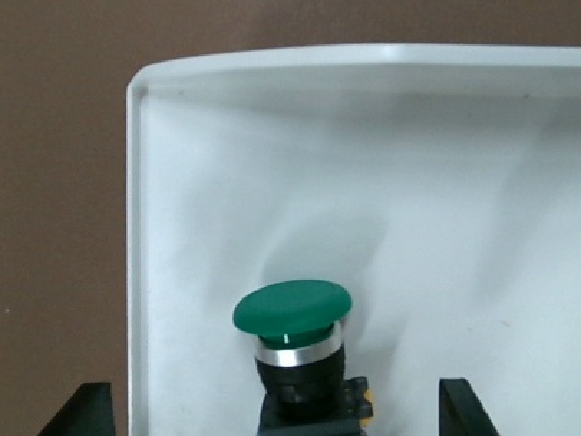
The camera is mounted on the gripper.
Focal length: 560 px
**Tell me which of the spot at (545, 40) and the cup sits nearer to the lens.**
no cup visible

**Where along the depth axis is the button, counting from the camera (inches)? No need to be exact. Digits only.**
7

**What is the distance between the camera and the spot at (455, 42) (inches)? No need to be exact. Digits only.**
11

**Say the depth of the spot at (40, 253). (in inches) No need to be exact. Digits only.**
12

